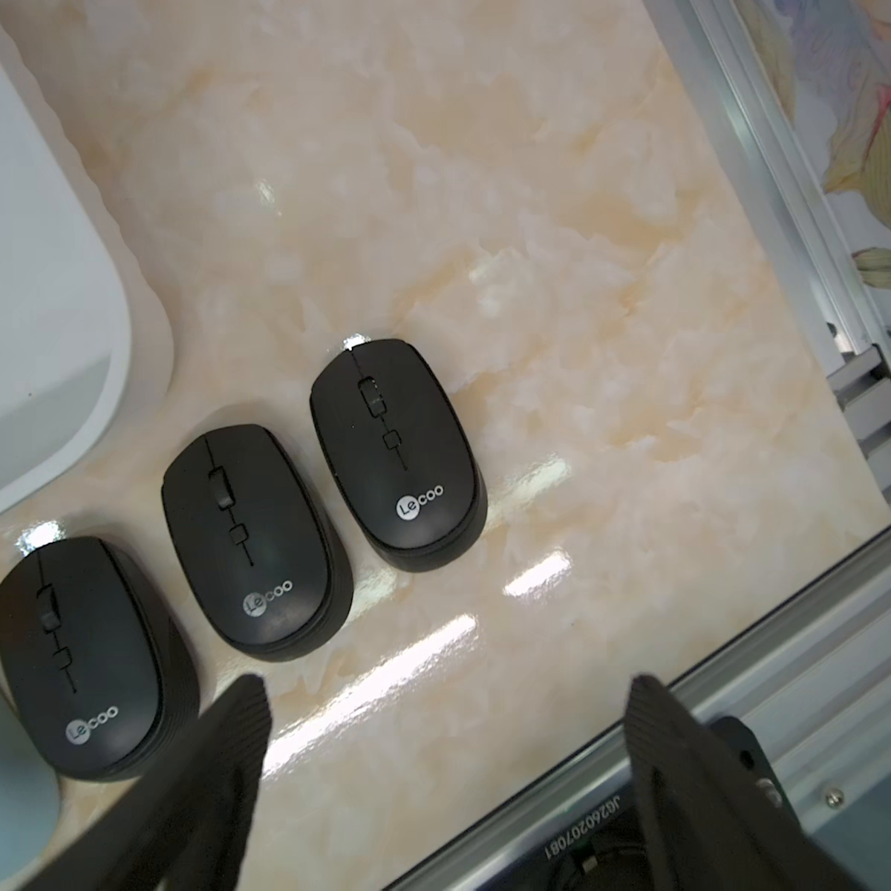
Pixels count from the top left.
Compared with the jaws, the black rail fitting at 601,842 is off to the right.
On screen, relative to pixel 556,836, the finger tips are higher.
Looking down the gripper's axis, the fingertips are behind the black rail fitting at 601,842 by 7.3 cm.
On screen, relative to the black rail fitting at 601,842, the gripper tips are higher.
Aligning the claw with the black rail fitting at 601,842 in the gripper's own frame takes 7.3 cm to the right and 18.9 cm down.
